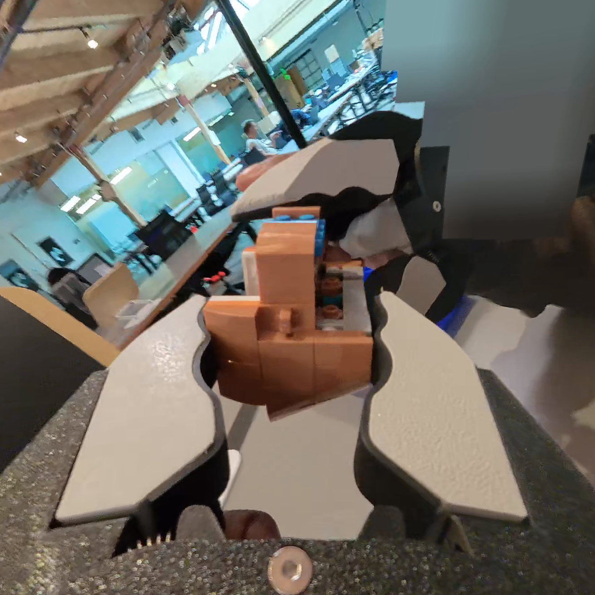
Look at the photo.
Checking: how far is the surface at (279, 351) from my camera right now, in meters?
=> Looks like 0.104m.
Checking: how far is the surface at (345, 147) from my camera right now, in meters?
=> Looks like 0.163m.
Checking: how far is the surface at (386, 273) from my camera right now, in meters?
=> Looks like 0.187m.
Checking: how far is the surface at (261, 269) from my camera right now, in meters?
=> Looks like 0.100m.
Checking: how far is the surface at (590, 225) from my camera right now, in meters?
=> Looks like 0.291m.
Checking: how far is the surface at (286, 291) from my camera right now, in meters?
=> Looks like 0.101m.
